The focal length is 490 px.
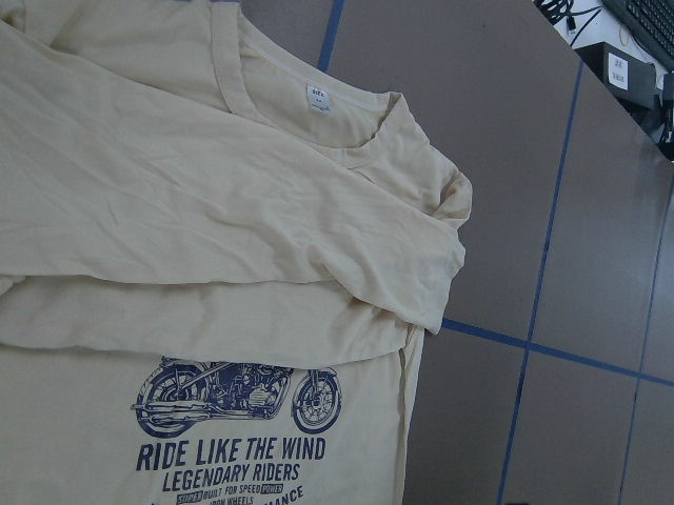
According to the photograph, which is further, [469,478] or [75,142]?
[469,478]

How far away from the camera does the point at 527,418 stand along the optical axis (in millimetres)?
632

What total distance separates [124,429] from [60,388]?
0.160ft

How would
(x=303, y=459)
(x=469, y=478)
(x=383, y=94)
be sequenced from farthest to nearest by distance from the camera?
1. (x=469, y=478)
2. (x=383, y=94)
3. (x=303, y=459)

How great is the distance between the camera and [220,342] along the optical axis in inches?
13.51

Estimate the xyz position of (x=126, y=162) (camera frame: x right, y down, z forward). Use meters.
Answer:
(-0.131, -0.058, 0.304)

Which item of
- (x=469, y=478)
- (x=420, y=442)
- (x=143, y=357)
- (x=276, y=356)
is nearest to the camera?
(x=143, y=357)

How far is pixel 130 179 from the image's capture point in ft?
1.003

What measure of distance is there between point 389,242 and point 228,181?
16.3cm

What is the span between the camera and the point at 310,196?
394 mm

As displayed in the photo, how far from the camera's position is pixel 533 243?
2.036 feet

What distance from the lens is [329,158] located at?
405 millimetres

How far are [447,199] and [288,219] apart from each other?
0.186 meters

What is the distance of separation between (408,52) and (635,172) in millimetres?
566

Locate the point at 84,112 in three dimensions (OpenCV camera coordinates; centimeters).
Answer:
(-14.8, -8.4, 28.7)

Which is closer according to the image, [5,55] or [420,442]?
[5,55]

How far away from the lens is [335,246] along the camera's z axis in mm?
412

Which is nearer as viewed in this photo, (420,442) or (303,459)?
(303,459)

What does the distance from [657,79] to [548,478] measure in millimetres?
879

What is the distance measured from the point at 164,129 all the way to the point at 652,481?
1.103 m

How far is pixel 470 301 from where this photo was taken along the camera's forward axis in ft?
1.782

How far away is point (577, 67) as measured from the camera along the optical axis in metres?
0.674

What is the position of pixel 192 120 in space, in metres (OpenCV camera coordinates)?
(-0.098, -0.091, 0.329)
